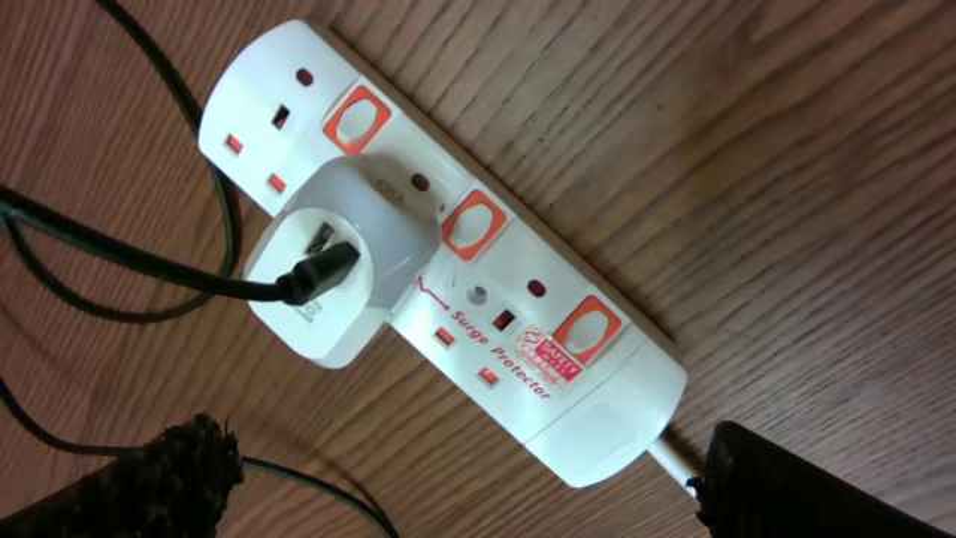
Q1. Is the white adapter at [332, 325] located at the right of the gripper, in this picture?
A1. No.

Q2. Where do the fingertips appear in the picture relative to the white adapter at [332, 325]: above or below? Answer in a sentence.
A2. In the picture, the fingertips are below the white adapter at [332, 325].

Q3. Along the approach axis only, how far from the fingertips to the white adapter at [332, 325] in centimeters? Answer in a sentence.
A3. Counting only the direction the gripper points, the white adapter at [332, 325] is ahead of the jaw tips by 6 cm.

